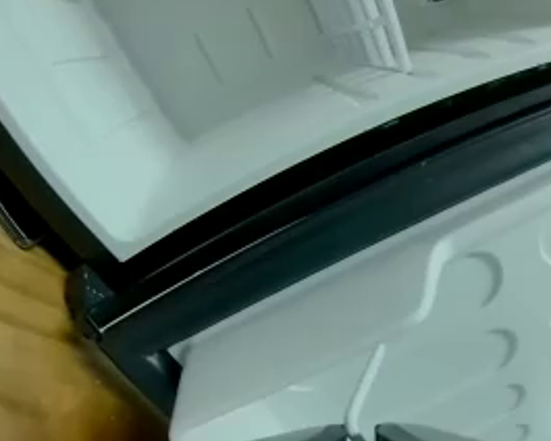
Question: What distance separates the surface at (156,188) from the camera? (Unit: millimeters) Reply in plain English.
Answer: Along the camera's viewing axis, the surface at (156,188) is 255mm out.

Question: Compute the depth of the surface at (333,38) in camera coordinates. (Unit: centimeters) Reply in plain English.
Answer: The range from the camera to the surface at (333,38) is 32.0cm.

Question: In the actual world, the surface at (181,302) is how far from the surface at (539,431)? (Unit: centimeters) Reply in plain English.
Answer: A string stretched from the surface at (181,302) to the surface at (539,431) would measure 31.6cm.

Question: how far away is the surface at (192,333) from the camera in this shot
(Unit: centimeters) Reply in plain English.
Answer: The camera is separated from the surface at (192,333) by 16.2cm.

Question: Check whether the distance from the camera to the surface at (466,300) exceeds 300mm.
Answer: No

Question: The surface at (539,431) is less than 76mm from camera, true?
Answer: No

